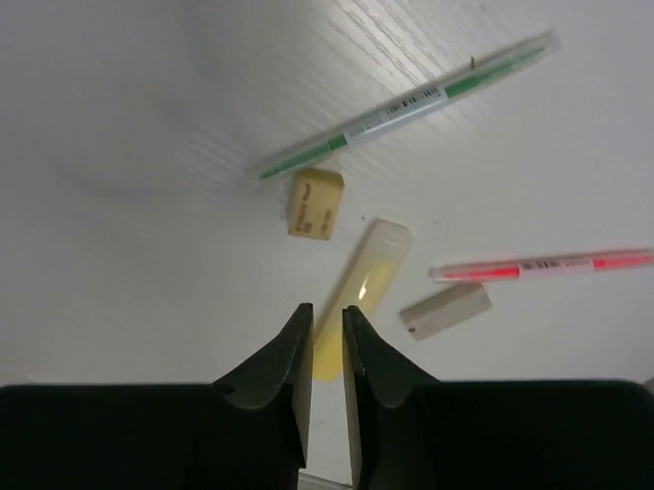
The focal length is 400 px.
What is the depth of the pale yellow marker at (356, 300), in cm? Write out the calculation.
True size: about 2.5 cm
Opposite edges: (337, 290), (373, 310)
Size in pixels = sqrt((373 - 337)^2 + (310 - 290)^2) = 41 px
Depth = focal length * true size / size in pixels = 400 * 2.5 / 41 = 24.4 cm
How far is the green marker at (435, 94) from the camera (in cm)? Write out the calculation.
True size: about 14.4 cm
Opposite edges: (263, 180), (554, 35)
Size in pixels = sqrt((554 - 263)^2 + (180 - 35)^2) = 325 px
Depth = focal length * true size / size in pixels = 400 * 14.4 / 325 = 17.7 cm
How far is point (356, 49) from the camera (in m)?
0.167
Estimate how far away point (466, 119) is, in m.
0.189
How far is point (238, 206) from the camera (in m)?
0.203
